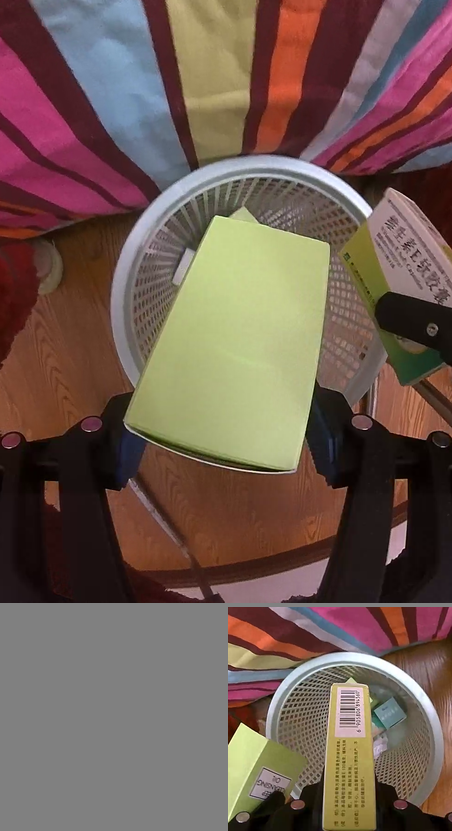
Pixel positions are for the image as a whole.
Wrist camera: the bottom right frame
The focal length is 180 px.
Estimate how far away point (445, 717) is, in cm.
38.2
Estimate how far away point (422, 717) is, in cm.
20.1
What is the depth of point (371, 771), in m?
0.08
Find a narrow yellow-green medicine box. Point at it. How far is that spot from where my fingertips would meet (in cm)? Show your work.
Where the fingertips would meet: at (350, 774), depth ≈ 12.9 cm
Narrow yellow-green medicine box: at (350, 755), depth ≈ 8.7 cm
Ahead = object depth - fingertip depth = 8.7 - 12.9 = -4.2 cm
Right of the fingertips ≈ 0.0 cm
Down from the fingertips ≈ -2.2 cm
Straight-line distance = √(ahead² + right² + down²) = √((-4.2)² + 0.0² + (-2.2)²) = 4.7 cm
